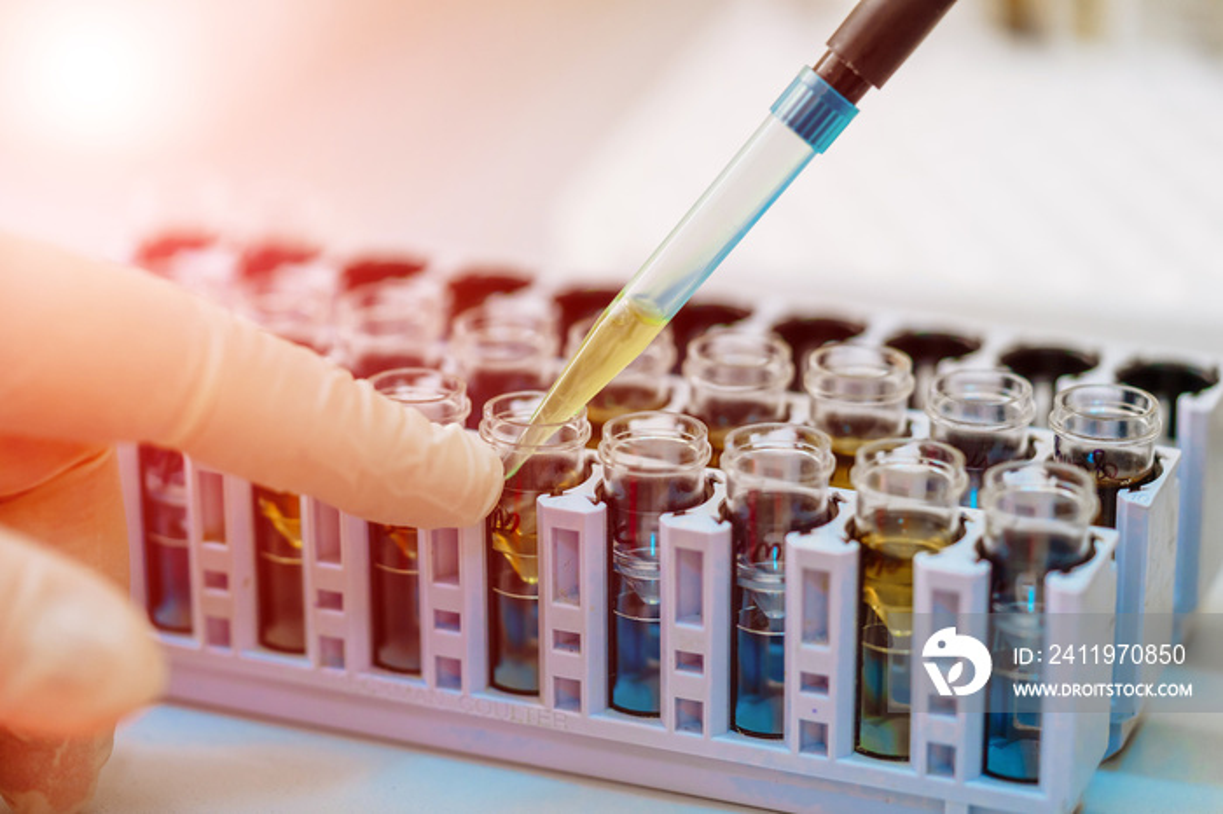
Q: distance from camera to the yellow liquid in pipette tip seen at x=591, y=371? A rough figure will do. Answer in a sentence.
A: In this image, the depth of the yellow liquid in pipette tip seen at x=591, y=371 is roughly 292 millimeters.
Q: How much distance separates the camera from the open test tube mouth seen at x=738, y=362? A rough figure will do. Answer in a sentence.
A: The distance between the lens and the open test tube mouth seen at x=738, y=362 is 330 millimeters.
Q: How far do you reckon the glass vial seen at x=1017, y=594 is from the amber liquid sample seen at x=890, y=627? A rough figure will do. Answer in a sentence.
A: The glass vial seen at x=1017, y=594 and the amber liquid sample seen at x=890, y=627 are 16 millimeters apart.
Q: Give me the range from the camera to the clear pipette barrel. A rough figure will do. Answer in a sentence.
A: In this image, the depth of the clear pipette barrel is roughly 290 millimeters.
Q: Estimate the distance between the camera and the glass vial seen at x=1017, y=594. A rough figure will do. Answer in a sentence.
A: In this image, the depth of the glass vial seen at x=1017, y=594 is roughly 278 millimeters.
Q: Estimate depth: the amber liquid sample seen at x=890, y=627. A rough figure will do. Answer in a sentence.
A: Relative to the camera, the amber liquid sample seen at x=890, y=627 sits at a depth of 285 millimeters.
